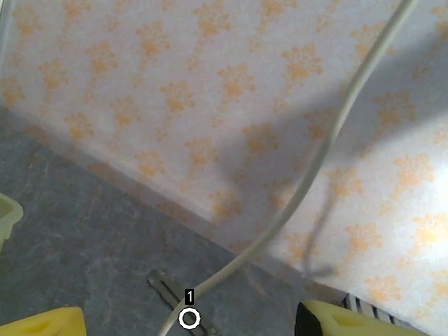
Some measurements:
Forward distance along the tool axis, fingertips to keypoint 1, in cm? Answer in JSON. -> {"estimate_cm": 24.2}
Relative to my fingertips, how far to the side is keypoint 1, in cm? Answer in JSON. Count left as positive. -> {"left_cm": 0.4}
